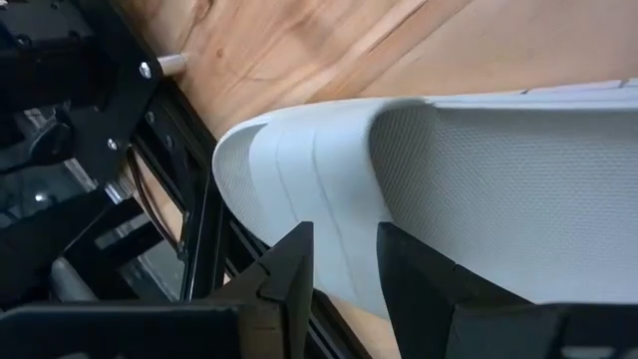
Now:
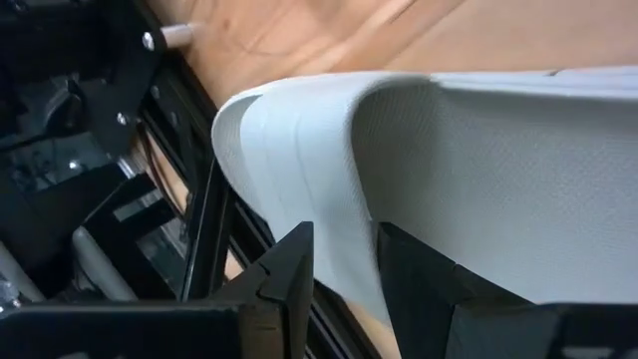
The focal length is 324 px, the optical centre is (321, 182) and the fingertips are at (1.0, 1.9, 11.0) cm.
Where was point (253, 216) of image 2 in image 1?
[248, 233]
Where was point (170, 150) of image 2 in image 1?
[162, 172]
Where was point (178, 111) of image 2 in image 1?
[173, 134]
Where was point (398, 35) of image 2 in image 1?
[377, 61]
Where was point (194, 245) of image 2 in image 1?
[193, 262]
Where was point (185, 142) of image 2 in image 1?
[180, 163]
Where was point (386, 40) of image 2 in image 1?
[367, 65]
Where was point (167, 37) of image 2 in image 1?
[163, 66]
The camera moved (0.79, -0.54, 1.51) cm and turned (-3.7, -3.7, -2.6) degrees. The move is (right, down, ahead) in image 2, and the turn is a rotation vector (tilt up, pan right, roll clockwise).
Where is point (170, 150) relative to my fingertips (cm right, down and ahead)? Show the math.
In image 1: (162, 172)
Lens distortion: small
With the camera's turn undone = (162, 172) rotated by (3.7, 3.7, 2.6) degrees = (188, 145)
Parallax in x = 188 - 170 = 18 px
Pixels from centre = 188 - 321 = -133 px
Depth = (focal length * move right - pixels from centre * move ahead) / parallax = (324 * 0.79 - (-133) * 1.51) / 18 = (255.96 - (-200.83)) / 18 = 456.79 / 18 = 25.4 cm
Right of the camera = (x - centre x) * depth / focal length = (170 - 321) * 25.4 / 324 = -11.8 cm
Down from the camera = (y - centre y) * depth / focal length = (150 - 182) * 25.4 / 324 = -2.5 cm
From the fingertips = (right, down, depth) - fingertips = (-11.8, -2.5, 25.4) - (1.0, 1.9, 11.0) = (-12.8, -4.4, 14.4) cm
Between the fingers? no
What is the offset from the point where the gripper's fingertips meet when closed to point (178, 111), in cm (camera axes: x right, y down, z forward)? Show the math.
In image 1: (173, 134)
Lens distortion: small
With the camera's turn undone = (173, 134) rotated by (3.7, 3.7, 2.6) degrees = (199, 108)
Parallax in x = 199 - 178 = 21 px
Pixels from centre = 199 - 321 = -122 px
Depth = (focal length * move right - pixels from centre * move ahead) / parallax = (324 * 0.79 - (-122) * 1.51) / 21 = (255.96 - (-184.22)) / 21 = 440.18 / 21 = 21.0 cm
Right of the camera = (x - centre x) * depth / focal length = (178 - 321) * 21.0 / 324 = -9.3 cm
Down from the camera = (y - centre y) * depth / focal length = (111 - 182) * 21.0 / 324 = -4.6 cm
From the fingertips = (right, down, depth) - fingertips = (-9.3, -4.6, 21.0) - (1.0, 1.9, 11.0) = (-10.3, -6.5, 10.0) cm
Between the fingers? no
